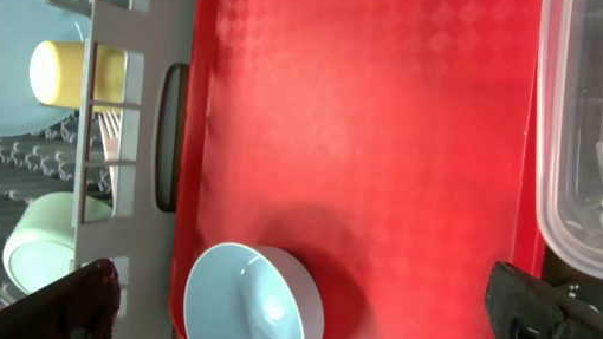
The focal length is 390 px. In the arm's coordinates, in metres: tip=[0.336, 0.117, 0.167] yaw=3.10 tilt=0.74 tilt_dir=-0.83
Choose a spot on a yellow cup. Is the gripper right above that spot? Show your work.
Yellow cup: pixel (58, 56)
Spot straight below the gripper: (453, 209)
Gap right in the image ~ -0.295 m
Gap up in the image ~ 0.118 m
Image right, in the arm's axes = (cos(yaw), sin(yaw)) = (cos(3.10), sin(3.10)) = (-0.999, 0.042)
Image up, in the arm's axes = (-sin(yaw), cos(yaw)) = (-0.042, -0.999)
Move = gap right * image right + gap up * image up = -0.295 * (-0.999, 0.042) + 0.118 * (-0.042, -0.999) = (0.290, -0.130) m
New position = tip + move = (0.336, 0.117) + (0.290, -0.130) = (0.626, -0.013) m
Distance to move = sqrt(0.290**2 + (-0.130)**2) = 0.318 m
Lined up (within 0.02 m)? 0.318 >= 0.02, so no
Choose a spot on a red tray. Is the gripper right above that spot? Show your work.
Red tray: pixel (357, 167)
Spot straight below the gripper: (453, 209)
Gap right in the image ~ -0.066 m
Gap up in the image ~ 0.025 m
Image right, in the arm's axes = (cos(yaw), sin(yaw)) = (cos(3.10), sin(3.10)) = (-0.999, 0.042)
Image up, in the arm's axes = (-sin(yaw), cos(yaw)) = (-0.042, -0.999)
Move = gap right * image right + gap up * image up = -0.066 * (-0.999, 0.042) + 0.025 * (-0.042, -0.999) = (0.065, -0.028) m
New position = tip + move = (0.336, 0.117) + (0.065, -0.028) = (0.401, 0.089) m
Distance to move = sqrt(0.065**2 + (-0.028)**2) = 0.071 m
Lined up (within 0.02 m)? 0.071 >= 0.02, so no
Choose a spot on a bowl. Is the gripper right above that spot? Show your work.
Bowl: pixel (252, 310)
Spot straight below the gripper: (453, 209)
Gap right in the image ~ -0.165 m
Gap up in the image ~ -0.097 m
Image right, in the arm's axes = (cos(yaw), sin(yaw)) = (cos(3.10), sin(3.10)) = (-0.999, 0.042)
Image up, in the arm's axes = (-sin(yaw), cos(yaw)) = (-0.042, -0.999)
Move = gap right * image right + gap up * image up = -0.165 * (-0.999, 0.042) + (-0.097) * (-0.042, -0.999) = (0.169, 0.090) m
New position = tip + move = (0.336, 0.117) + (0.169, 0.090) = (0.505, 0.207) m
Distance to move = sqrt(0.169**2 + 0.090**2) = 0.191 m
Lined up (within 0.02 m)? 0.191 >= 0.02, so no
